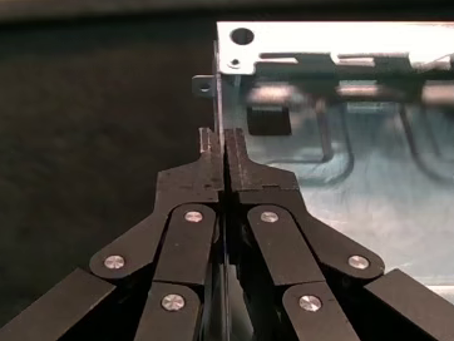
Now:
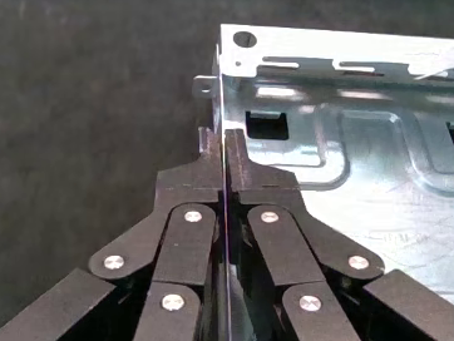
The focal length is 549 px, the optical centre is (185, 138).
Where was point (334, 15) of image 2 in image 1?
out of view
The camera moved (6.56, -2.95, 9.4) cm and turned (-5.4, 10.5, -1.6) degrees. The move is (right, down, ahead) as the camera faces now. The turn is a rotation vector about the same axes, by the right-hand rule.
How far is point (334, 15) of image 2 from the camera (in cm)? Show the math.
Match in image 1: out of view, so can't triangulate
Depth by eye ≈ 23.7 cm
